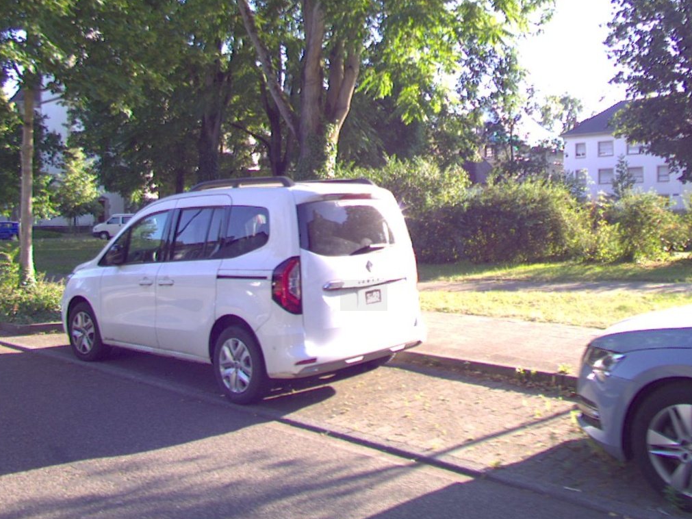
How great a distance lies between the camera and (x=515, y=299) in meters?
10.4

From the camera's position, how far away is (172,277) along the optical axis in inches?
248

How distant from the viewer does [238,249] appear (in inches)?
227

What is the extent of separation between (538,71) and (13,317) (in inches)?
813

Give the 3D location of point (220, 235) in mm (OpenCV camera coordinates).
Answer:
(-1102, -210, 6144)

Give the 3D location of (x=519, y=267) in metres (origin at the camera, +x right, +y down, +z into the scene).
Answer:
(3.87, 0.16, 15.05)

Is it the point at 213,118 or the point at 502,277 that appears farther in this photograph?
the point at 213,118

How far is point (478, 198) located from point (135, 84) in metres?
9.13

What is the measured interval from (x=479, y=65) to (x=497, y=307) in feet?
61.8

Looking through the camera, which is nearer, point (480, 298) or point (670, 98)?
point (480, 298)

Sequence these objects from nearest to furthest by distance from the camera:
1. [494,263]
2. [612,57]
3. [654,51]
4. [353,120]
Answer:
[494,263]
[353,120]
[654,51]
[612,57]

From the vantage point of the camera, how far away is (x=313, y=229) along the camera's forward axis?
550 centimetres

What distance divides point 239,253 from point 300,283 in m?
0.66

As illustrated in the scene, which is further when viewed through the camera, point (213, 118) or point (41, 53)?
point (213, 118)

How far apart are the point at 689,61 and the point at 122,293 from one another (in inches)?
1955

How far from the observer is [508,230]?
54.6ft

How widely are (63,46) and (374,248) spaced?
730 cm

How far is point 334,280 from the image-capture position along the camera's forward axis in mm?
5487

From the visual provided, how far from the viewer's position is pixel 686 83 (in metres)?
52.4

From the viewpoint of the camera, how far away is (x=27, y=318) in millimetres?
9928

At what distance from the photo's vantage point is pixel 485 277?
45.5 feet

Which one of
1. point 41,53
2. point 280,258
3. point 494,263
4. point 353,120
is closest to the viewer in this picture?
point 280,258

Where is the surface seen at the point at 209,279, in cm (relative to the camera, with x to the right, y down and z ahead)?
(-116, 16, 595)
